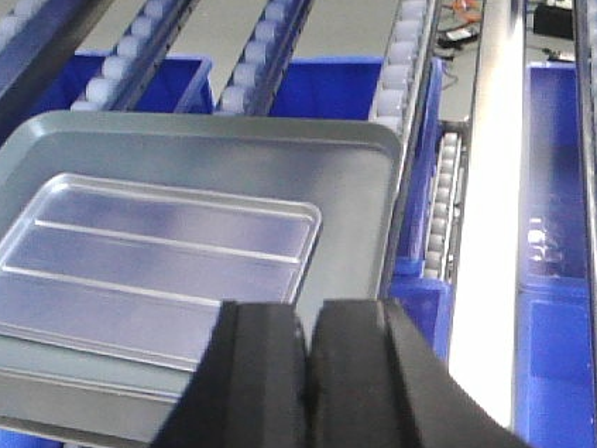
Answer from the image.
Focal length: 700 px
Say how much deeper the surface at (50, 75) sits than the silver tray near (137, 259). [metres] By about 0.222 m.
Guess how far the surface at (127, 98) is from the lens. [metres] 0.712 m from the camera.
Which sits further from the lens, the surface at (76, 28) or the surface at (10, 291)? It's the surface at (76, 28).
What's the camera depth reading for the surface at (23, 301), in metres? 0.476 m.
